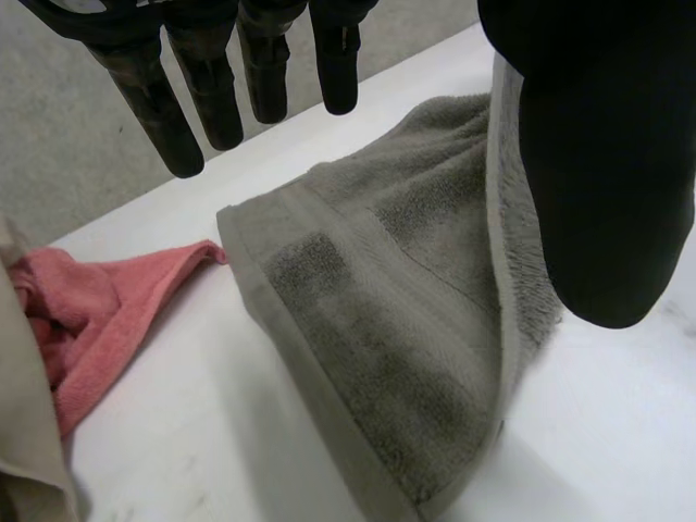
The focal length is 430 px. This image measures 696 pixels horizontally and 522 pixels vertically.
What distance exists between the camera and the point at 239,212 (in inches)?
17.00

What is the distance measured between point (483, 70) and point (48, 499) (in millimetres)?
611

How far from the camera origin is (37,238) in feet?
2.036

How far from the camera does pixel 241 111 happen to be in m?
0.701

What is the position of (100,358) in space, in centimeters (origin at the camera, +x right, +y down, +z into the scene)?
(-16.9, 6.4, 28.8)

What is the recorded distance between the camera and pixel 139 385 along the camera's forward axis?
0.273 metres

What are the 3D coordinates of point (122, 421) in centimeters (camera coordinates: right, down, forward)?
(-13.6, 9.4, 25.3)

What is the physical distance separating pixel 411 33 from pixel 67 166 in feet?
2.048

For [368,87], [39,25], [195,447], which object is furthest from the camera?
[368,87]

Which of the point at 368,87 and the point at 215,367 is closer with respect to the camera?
the point at 215,367

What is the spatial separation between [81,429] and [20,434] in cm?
4.6

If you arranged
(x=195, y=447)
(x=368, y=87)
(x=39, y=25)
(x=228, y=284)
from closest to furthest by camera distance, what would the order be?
1. (x=195, y=447)
2. (x=228, y=284)
3. (x=39, y=25)
4. (x=368, y=87)

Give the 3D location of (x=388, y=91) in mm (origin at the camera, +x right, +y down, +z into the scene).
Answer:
(61, -264, 650)

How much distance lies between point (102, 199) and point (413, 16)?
2.052 ft

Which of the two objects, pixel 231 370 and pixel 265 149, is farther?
pixel 265 149

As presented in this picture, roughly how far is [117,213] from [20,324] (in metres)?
0.432

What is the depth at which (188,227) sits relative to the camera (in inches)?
19.05

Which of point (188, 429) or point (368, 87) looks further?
point (368, 87)

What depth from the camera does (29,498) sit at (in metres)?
0.208

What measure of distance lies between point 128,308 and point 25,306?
6.4 centimetres

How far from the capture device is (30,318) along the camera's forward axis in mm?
295

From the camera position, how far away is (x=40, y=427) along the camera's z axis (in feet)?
0.746

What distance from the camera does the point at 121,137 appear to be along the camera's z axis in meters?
0.633
